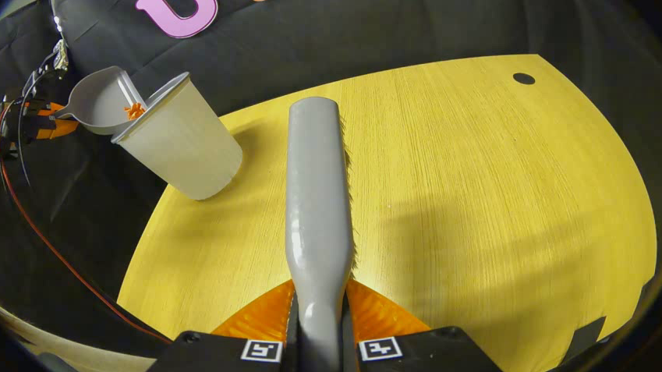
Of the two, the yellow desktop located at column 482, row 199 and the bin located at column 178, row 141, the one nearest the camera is the yellow desktop.
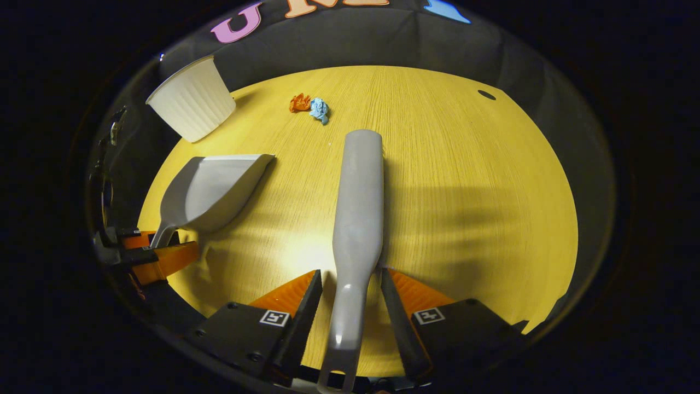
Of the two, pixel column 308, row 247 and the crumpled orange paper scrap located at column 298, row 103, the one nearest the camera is pixel column 308, row 247.
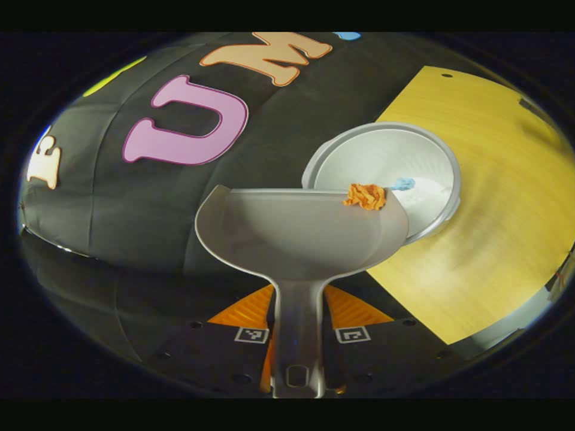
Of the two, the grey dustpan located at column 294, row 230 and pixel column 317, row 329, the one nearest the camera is pixel column 317, row 329.
